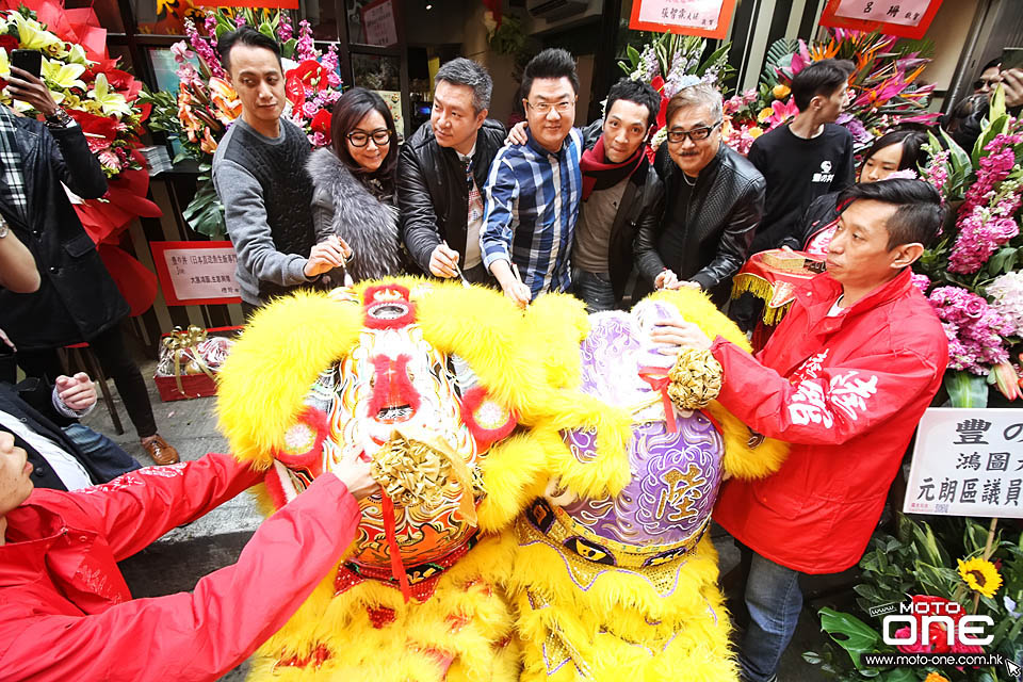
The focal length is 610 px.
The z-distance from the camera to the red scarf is 2.02 meters.
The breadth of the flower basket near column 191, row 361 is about 0.43 meters.
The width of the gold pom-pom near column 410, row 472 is 0.15 meters.
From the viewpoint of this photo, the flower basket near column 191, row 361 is 2.71 meters away.
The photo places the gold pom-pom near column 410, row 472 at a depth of 1.17 meters.
